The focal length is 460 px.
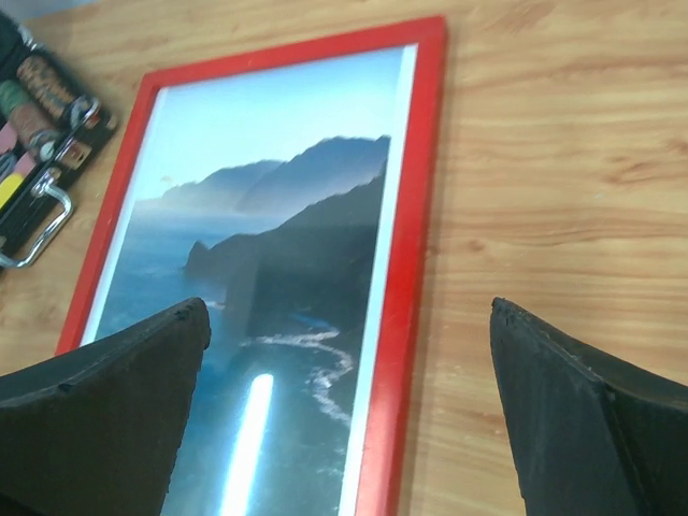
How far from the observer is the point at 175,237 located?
0.43 m

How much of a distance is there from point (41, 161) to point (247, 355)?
343 millimetres

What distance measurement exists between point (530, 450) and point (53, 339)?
19.41 inches

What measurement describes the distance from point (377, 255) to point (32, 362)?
378 millimetres

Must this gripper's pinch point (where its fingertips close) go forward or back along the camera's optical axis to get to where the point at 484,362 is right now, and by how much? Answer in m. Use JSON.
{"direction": "forward", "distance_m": 0.140}

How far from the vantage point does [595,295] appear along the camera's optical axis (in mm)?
273

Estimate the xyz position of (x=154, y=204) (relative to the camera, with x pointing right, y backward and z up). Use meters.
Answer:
(-0.183, -0.452, 0.051)

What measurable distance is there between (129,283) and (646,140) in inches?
16.98

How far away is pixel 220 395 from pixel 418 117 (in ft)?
0.85

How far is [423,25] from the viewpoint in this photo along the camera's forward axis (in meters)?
0.38

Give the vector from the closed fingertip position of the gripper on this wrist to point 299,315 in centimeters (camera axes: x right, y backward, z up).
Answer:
(-3.3, -19.7, -2.6)

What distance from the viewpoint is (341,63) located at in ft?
1.34

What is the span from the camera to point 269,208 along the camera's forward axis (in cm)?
39.0

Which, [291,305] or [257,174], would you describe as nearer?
[291,305]

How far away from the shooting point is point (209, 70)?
18.96 inches

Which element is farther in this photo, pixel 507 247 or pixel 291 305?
pixel 291 305

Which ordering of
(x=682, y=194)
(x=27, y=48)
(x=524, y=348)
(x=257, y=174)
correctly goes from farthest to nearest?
(x=27, y=48)
(x=257, y=174)
(x=682, y=194)
(x=524, y=348)

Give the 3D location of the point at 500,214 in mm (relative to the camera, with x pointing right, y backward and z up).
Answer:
(108, -314, 30)

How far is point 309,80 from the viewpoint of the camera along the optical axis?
419 mm

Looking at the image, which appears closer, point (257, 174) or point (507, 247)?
point (507, 247)

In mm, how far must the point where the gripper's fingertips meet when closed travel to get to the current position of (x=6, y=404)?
94

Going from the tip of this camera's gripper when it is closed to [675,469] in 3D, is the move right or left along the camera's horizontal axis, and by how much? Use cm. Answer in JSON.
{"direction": "right", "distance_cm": 4.2}

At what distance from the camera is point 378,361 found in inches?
12.07

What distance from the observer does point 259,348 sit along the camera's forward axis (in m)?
0.35

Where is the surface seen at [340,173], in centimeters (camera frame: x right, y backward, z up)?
(-0.3, -37.1, 6.8)

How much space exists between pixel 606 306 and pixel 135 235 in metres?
0.40

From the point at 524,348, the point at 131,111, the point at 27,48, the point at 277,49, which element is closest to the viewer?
the point at 524,348
